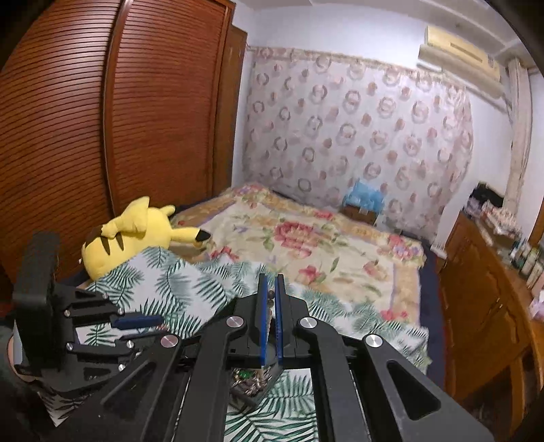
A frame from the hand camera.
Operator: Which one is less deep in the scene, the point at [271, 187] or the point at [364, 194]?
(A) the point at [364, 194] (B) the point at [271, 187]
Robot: (A) the point at [364, 194]
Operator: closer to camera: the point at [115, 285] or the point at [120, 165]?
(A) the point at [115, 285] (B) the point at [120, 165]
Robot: (A) the point at [115, 285]
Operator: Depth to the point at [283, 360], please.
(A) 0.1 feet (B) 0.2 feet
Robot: (B) 0.2 feet
